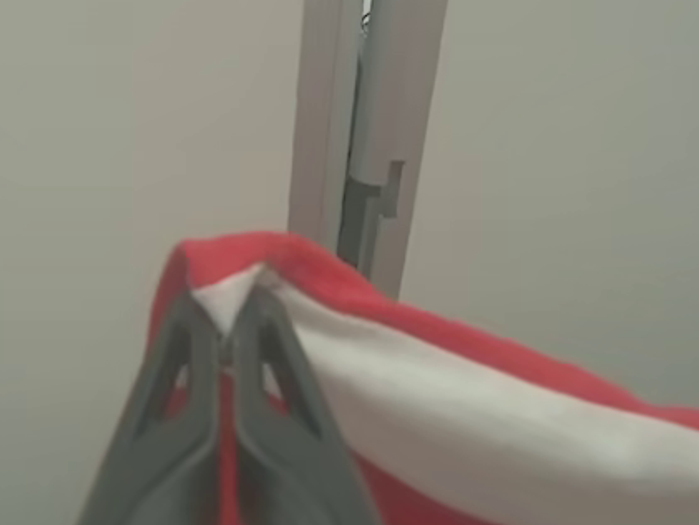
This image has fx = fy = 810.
Estimate the camera's range to pixel (669,158). Answer in a sentence.
The camera is 50 cm from pixel (669,158).
Estimate the camera's range to pixel (673,396). Answer in a sentence.
The camera is 59 cm from pixel (673,396).
Estimate the camera's range to pixel (417,205). Answer in a sentence.
The camera is 46 cm from pixel (417,205).
Estimate the camera's range to pixel (307,153). Answer in a sentence.
The camera is 43 cm from pixel (307,153).
Estimate the camera's range to pixel (236,95). Answer in a sentence.
The camera is 40 cm from pixel (236,95).
Estimate the camera's range to pixel (640,65). Answer in a sentence.
The camera is 47 cm from pixel (640,65).
What's the camera's distance to pixel (141,103)? Tell me briefly.
Roughly 38 cm from the viewpoint.
